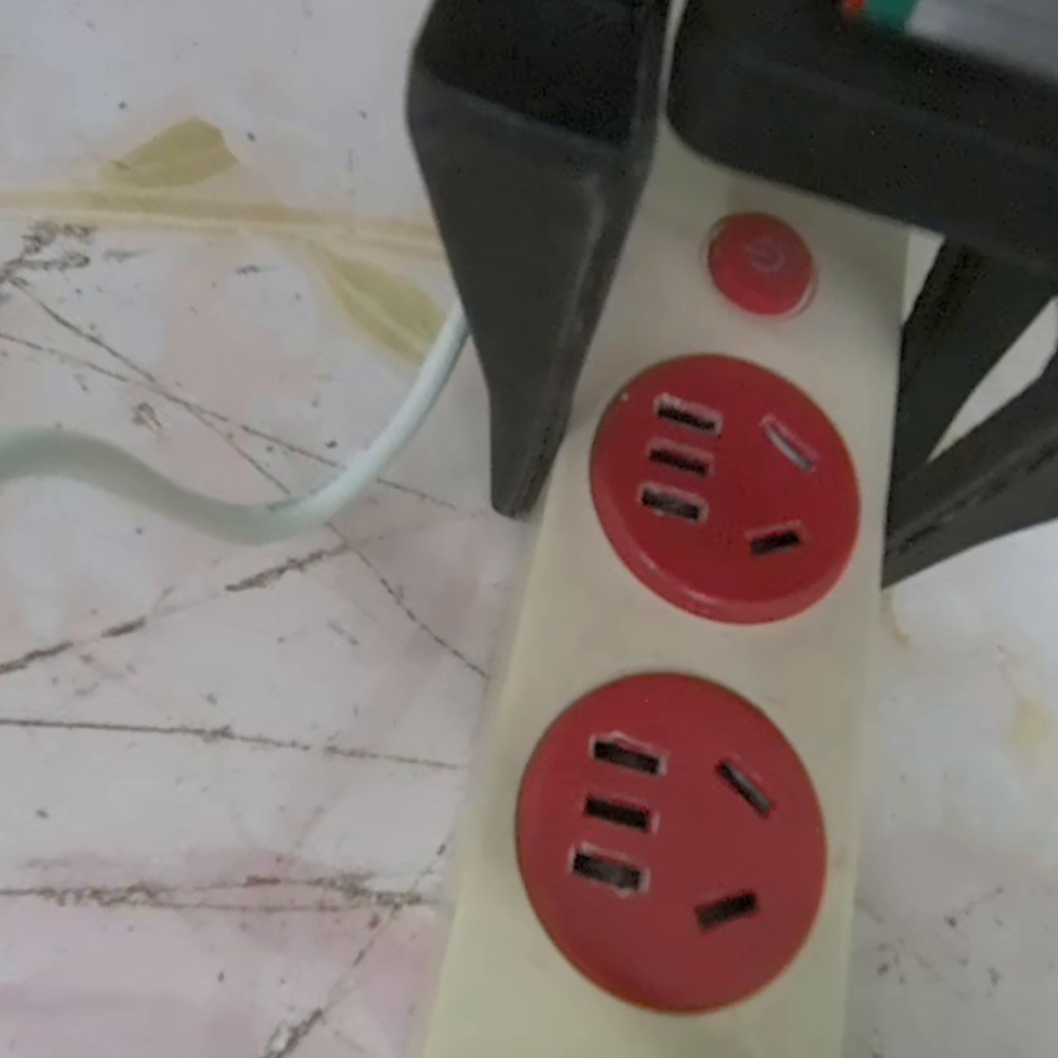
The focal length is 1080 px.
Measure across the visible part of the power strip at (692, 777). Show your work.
True size: about 4.7 cm
Edge pixels: (479, 738), (860, 808)
Size in the image = sqrt((860 - 479)^2 + (808 - 738)^2) = 387 px
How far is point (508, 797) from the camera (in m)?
0.12
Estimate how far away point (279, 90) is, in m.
0.20
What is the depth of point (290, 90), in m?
0.20
